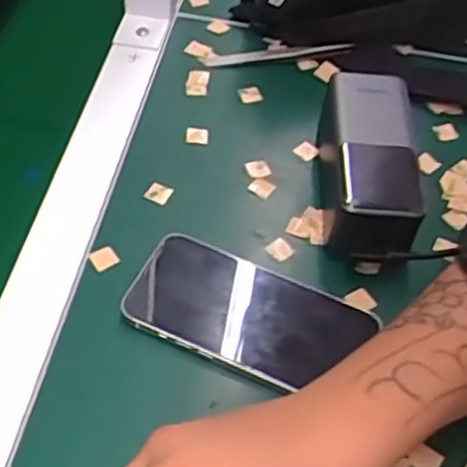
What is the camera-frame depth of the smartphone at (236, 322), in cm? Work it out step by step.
Edges: (140, 270), (347, 355)
Real size across the view ≈ 13.4 cm
Apparent size = √((347 - 140)² + (355 - 270)²) = 224 px
Focal length ≈ 720 px
Depth = focal length · real size / apparent size = 720 · 13.4 / 224 = 43.1 cm
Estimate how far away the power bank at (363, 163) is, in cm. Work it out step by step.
Edges: (362, 73), (375, 255)
Real size across the view ≈ 12.3 cm
Apparent size = √((375 - 362)² + (255 - 73)²) = 182 px
Depth = focal length · real size / apparent size = 720 · 12.3 / 182 = 48.7 cm
